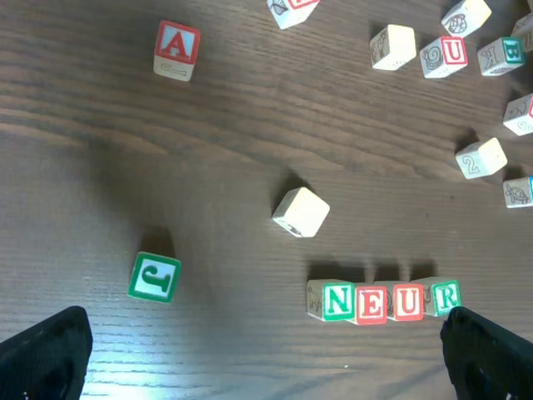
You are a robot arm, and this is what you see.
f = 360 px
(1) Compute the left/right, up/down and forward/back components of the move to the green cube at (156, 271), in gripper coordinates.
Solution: 7.4 centimetres left, 8.1 centimetres down, 13.0 centimetres forward
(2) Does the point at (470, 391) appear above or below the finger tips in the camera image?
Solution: below
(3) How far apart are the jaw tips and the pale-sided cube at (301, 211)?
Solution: approximately 19.6 centimetres
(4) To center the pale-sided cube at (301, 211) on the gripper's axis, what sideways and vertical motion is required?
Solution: 3.0 centimetres right, 6.2 centimetres down
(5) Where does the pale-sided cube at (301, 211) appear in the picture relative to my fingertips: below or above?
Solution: above
